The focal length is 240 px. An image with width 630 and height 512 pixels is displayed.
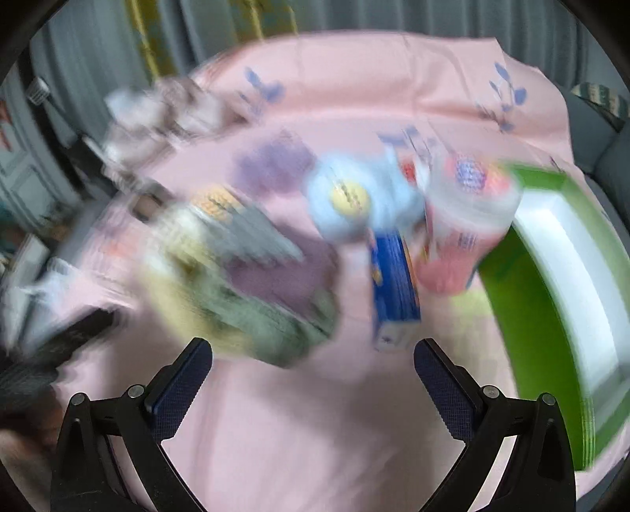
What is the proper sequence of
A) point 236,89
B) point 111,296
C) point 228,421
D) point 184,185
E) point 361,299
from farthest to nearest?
point 236,89 > point 184,185 > point 111,296 > point 361,299 > point 228,421

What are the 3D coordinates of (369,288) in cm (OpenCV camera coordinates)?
(4.6, 1.6, 19.2)

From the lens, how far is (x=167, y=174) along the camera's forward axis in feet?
1.308

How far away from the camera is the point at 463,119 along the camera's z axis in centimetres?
38.1

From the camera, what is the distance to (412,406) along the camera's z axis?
13.3 cm

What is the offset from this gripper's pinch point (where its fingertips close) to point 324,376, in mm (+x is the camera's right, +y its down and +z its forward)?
(7, 37, 28)

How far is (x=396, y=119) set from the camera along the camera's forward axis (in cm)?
39.3

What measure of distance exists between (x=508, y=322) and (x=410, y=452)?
122 millimetres

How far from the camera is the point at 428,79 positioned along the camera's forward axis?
0.358m

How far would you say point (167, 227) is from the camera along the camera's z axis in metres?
0.152

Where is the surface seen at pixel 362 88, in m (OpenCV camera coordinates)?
(0.105, -0.387, 0.406)

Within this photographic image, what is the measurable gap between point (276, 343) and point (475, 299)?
15.8cm

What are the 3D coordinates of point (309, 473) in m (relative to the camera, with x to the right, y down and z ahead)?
(-0.002, 0.132, 0.116)

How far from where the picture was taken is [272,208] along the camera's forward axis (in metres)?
0.273

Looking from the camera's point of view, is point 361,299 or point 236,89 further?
point 236,89

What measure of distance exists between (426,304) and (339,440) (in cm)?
12.0

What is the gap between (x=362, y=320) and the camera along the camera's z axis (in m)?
0.177

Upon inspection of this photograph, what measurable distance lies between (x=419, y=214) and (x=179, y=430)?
259mm

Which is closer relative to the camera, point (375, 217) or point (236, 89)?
point (375, 217)

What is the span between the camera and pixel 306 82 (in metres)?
0.416

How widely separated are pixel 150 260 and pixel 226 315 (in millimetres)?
71

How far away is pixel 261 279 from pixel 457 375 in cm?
12.0

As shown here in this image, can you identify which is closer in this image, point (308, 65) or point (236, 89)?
point (308, 65)

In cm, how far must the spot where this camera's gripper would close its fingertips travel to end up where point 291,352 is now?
2.3

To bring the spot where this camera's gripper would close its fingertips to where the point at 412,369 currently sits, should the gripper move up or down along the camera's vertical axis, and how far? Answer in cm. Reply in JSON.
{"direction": "down", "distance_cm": 3.2}

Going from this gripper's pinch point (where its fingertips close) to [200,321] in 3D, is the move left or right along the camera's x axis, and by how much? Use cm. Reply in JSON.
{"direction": "left", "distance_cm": 7.7}

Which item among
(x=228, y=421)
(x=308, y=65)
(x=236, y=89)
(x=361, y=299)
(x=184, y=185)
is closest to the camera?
(x=228, y=421)
